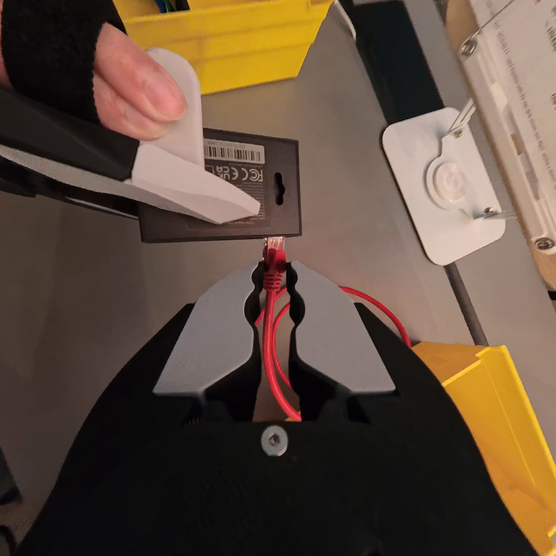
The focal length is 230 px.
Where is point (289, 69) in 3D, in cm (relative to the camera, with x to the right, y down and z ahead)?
(1.5, -27.3, 30.6)

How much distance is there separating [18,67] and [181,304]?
236 millimetres

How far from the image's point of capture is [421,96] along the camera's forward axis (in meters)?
0.37

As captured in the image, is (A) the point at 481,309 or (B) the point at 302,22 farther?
(A) the point at 481,309

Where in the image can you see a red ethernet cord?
(268, 361)

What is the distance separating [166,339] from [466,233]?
1.479 feet

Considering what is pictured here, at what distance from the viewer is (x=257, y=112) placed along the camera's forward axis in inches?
12.36

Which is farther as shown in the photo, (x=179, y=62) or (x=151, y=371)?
(x=179, y=62)

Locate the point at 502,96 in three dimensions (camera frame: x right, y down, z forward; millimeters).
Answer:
(201, -163, 209)

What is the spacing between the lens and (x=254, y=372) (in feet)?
0.25

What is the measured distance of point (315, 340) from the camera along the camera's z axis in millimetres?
79

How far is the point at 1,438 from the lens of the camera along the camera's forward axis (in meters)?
0.23

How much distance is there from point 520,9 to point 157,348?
1.176 feet

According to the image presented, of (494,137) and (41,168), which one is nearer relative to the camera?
(41,168)

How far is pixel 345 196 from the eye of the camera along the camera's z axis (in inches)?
13.13

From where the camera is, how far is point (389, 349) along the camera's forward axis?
76 millimetres

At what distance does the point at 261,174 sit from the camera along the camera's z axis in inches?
4.79

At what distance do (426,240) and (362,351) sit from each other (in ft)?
1.14
